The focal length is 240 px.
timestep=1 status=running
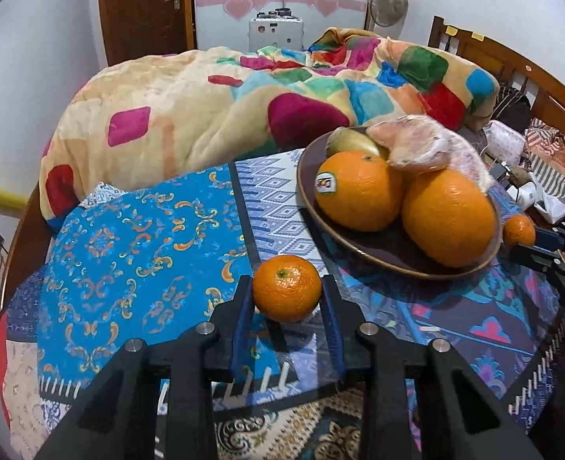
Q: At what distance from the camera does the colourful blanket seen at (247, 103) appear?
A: Looks like 0.359 m.
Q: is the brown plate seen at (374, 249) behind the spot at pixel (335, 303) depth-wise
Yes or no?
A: yes
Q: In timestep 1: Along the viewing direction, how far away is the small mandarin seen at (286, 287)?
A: Maybe 0.107 m.
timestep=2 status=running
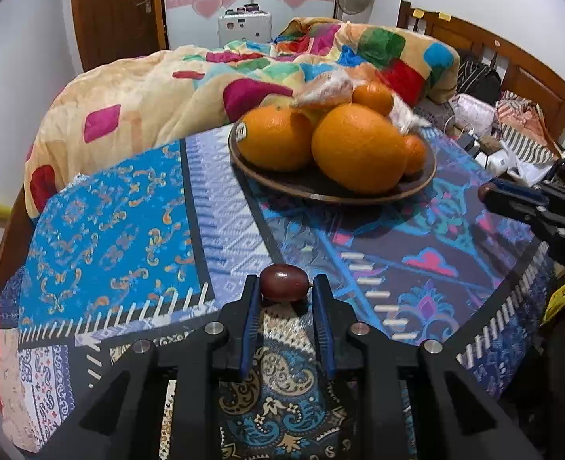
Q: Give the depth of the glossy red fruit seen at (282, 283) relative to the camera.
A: It's roughly 0.119 m from the lens.
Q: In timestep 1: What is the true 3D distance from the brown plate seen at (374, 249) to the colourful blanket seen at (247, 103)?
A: Around 0.325 m, point to point.
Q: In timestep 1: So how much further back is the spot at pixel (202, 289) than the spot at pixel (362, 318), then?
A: Something like 0.065 m.
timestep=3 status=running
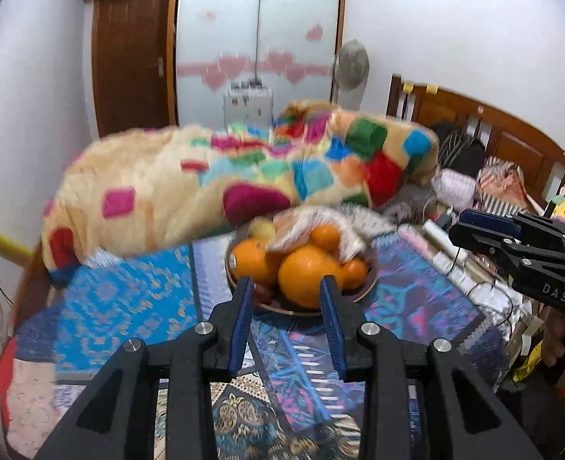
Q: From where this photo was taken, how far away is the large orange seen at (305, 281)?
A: About 0.218 m.
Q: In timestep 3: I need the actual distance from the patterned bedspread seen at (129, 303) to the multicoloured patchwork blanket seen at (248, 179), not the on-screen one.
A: Roughly 0.388 m in a straight line.
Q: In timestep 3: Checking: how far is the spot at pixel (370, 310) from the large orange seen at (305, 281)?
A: Close to 0.100 m.
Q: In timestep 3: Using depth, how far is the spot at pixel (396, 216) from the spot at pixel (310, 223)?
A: I'd say 0.570 m.
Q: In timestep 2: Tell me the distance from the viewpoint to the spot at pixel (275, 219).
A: Its depth is about 0.169 m.
